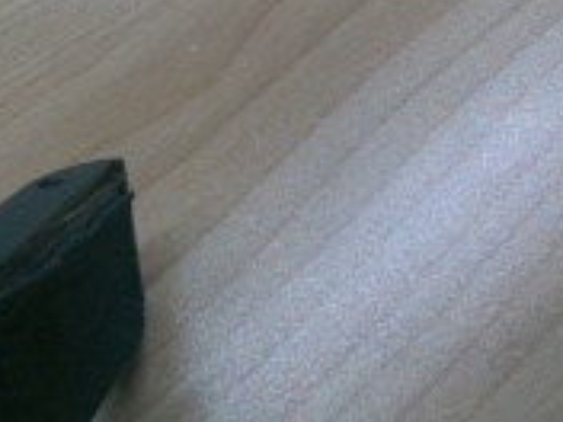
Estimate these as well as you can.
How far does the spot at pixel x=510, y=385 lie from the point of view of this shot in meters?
Its depth is about 0.094m.
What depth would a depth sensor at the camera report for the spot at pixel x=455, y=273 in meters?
About 0.101m from the camera.
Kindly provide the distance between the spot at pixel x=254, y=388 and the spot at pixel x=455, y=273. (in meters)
My estimate is 0.034m.
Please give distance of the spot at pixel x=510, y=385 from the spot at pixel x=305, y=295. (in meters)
It's about 0.032m.
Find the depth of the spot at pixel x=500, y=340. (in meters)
Roughly 0.096m.
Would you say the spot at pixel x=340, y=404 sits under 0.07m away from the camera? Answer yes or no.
No
